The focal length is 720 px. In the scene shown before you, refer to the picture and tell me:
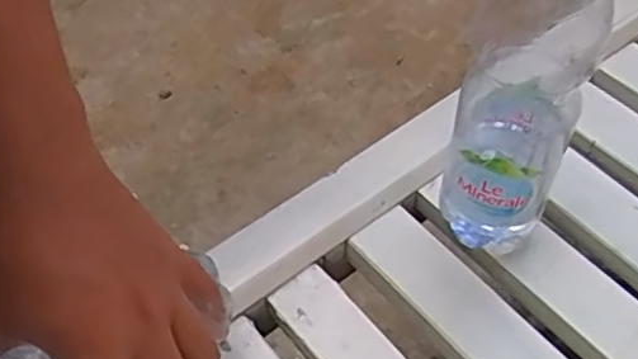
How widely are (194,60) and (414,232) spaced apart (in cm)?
79.1

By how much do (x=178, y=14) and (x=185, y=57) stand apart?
93 millimetres

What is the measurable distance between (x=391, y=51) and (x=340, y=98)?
146 millimetres

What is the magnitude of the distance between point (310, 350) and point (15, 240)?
0.220 metres

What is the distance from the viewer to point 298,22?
4.166 ft

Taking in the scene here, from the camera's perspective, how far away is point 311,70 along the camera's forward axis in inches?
45.27

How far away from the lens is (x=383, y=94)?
1.128m

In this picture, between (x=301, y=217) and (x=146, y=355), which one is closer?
(x=146, y=355)

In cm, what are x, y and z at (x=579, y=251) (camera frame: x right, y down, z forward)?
(17.4, 4.8, 48.1)

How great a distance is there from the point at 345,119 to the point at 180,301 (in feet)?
2.609

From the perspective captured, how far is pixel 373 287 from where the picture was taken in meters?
0.478

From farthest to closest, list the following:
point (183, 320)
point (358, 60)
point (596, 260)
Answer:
point (358, 60) > point (596, 260) > point (183, 320)

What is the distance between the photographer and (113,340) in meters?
0.275

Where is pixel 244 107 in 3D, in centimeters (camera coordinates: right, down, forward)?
(-11.9, -11.5, 113.0)

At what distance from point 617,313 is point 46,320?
34.3 cm

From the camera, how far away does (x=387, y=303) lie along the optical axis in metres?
0.465

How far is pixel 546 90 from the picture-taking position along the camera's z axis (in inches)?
16.82

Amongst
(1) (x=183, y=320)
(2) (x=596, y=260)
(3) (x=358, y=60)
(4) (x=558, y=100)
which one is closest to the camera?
(1) (x=183, y=320)

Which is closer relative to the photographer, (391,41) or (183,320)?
(183,320)

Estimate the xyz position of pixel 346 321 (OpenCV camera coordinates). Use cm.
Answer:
(1.7, 9.0, 45.4)

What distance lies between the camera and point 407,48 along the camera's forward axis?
1.214m

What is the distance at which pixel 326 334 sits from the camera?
1.468 ft

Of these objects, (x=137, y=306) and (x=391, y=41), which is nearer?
(x=137, y=306)
